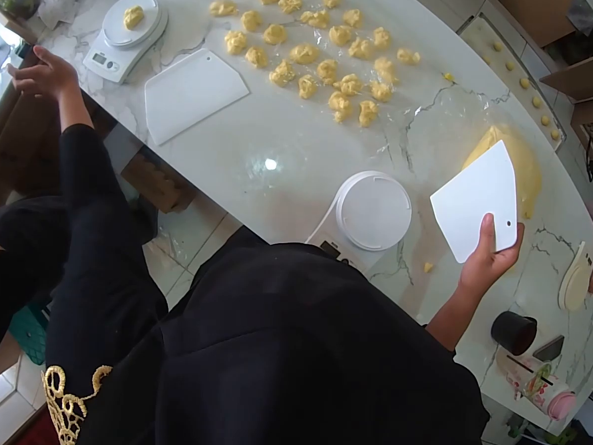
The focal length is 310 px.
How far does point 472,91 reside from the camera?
525mm

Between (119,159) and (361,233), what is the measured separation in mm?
980

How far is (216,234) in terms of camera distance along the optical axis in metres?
1.357

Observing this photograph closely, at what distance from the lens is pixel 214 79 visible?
49.1 cm

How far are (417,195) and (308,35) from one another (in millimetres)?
355

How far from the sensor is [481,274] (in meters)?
0.326

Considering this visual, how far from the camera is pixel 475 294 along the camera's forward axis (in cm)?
33.7

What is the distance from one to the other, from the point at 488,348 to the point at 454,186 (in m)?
0.479

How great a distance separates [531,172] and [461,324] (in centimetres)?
39.9

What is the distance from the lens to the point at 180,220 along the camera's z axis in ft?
4.400

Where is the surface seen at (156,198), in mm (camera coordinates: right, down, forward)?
(-534, -86, 1088)

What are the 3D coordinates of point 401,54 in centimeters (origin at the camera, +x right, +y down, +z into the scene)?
(20.4, -31.1, 49.1)

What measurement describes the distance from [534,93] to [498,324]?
880mm

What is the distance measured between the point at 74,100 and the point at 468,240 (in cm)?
62.3

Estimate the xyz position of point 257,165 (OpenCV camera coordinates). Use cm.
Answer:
(-6.7, -9.9, 52.0)

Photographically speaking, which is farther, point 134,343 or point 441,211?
point 441,211

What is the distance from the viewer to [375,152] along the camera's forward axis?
52.5cm

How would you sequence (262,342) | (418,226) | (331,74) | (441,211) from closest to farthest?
(262,342)
(441,211)
(331,74)
(418,226)

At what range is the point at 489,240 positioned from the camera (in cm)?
32.6

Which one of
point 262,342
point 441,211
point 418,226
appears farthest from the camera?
point 418,226

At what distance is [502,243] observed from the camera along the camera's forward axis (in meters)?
0.320

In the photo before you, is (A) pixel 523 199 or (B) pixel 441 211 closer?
(B) pixel 441 211

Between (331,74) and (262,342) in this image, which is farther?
(331,74)
